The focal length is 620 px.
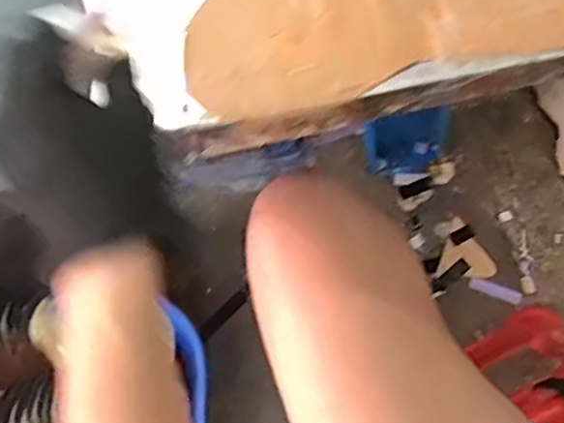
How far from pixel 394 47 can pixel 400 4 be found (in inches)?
1.19

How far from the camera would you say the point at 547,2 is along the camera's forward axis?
1.163ft

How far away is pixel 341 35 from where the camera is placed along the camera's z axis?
371 mm

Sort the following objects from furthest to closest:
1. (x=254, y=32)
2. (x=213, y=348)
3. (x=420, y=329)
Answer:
1. (x=213, y=348)
2. (x=420, y=329)
3. (x=254, y=32)

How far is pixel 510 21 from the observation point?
1.162ft

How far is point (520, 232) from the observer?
101.3 centimetres

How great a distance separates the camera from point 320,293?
462 millimetres

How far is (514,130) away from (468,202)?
0.156 metres

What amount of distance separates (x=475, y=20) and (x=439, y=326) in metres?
0.235

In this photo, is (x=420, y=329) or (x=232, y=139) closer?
(x=232, y=139)

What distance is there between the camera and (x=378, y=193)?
3.471ft

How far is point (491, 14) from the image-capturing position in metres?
0.357

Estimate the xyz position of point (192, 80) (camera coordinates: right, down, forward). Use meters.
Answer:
(-0.053, -0.080, 0.378)

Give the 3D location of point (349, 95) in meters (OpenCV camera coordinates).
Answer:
(0.042, -0.071, 0.367)

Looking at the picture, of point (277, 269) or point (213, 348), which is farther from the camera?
point (213, 348)

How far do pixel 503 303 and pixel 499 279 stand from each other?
40 millimetres

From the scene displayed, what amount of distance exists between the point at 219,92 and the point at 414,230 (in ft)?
2.403

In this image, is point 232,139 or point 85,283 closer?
point 85,283

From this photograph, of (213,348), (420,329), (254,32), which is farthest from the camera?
(213,348)

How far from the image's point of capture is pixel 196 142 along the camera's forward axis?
389 mm

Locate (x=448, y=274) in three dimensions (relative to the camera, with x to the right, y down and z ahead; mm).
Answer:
(280, 104, 1017)

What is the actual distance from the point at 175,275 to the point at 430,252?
428 mm

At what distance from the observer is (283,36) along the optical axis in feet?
1.232
